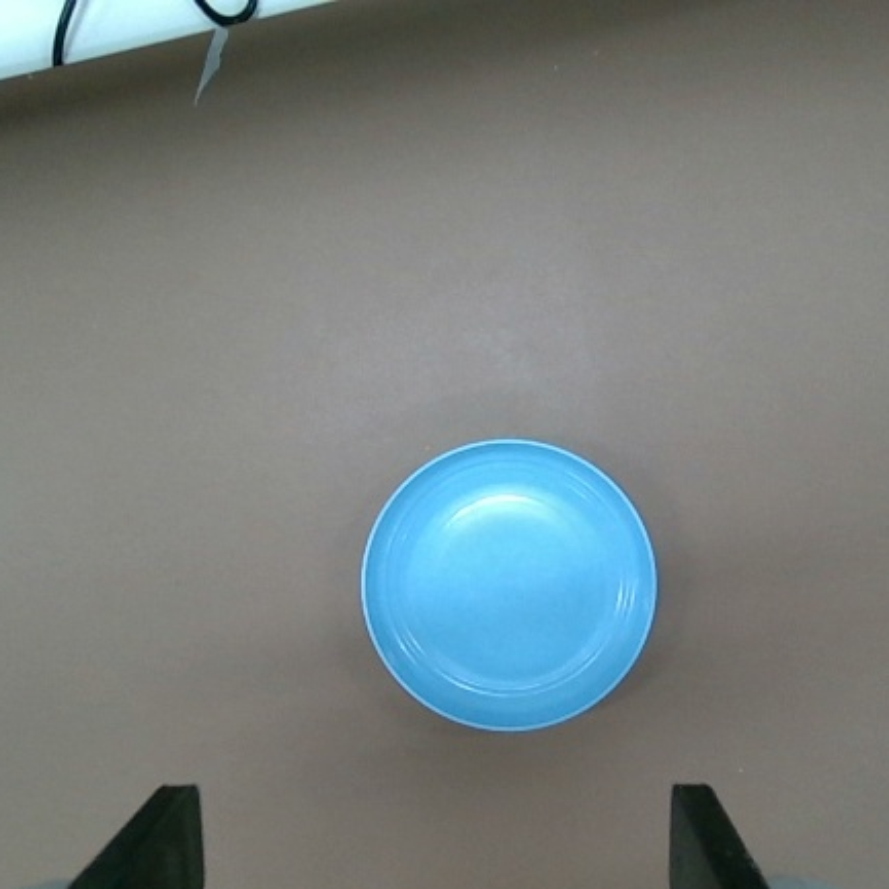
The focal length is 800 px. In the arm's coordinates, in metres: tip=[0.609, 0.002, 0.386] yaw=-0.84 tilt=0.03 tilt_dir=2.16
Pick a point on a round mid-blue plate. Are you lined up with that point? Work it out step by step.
Round mid-blue plate: pixel (508, 559)
Spot straight below the gripper: (492, 544)
Offset right in the picture ≈ 0.011 m
Offset up in the picture ≈ -0.011 m
Picture right, in the arm's axes = (cos(yaw), sin(yaw)) = (cos(-0.84), sin(-0.84)) = (0.667, -0.745)
Picture up, in the arm's axes = (-sin(yaw), cos(yaw)) = (0.745, 0.667)
Move = offset right × picture right + offset up × picture up = 0.011 × (0.667, -0.745) + (-0.011) × (0.745, 0.667) = (-0.001, -0.016) m
New position = tip + move = (0.609, 0.002) + (-0.001, -0.016) = (0.608, -0.014) m
Length of the move = √((-0.001)² + (-0.016)²) = 0.016 m
Lined up (within 0.02 m)? 0.016 < 0.02, so yes
